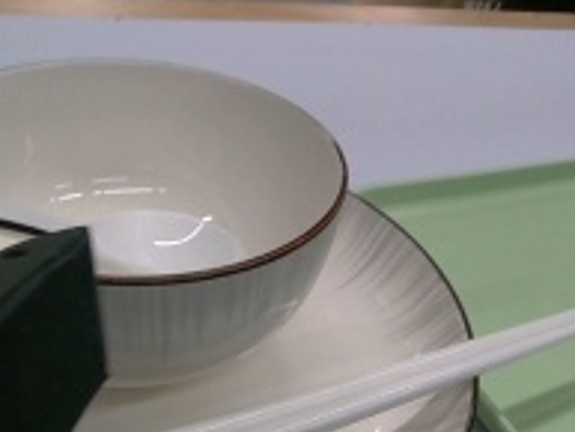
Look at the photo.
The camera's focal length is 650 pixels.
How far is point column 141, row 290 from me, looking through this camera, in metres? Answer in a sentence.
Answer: Point column 141, row 290 appears at a camera distance of 0.141 metres.
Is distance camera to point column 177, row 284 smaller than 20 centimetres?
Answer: yes
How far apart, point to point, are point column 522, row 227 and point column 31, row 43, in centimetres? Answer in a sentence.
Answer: The direct distance between point column 522, row 227 and point column 31, row 43 works out to 29.7 centimetres.
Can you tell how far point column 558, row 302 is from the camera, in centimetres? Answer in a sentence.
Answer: The depth of point column 558, row 302 is 27.1 centimetres.
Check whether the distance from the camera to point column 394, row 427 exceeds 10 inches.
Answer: no
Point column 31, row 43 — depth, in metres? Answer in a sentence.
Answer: Point column 31, row 43 lies at roughly 0.395 metres from the camera.
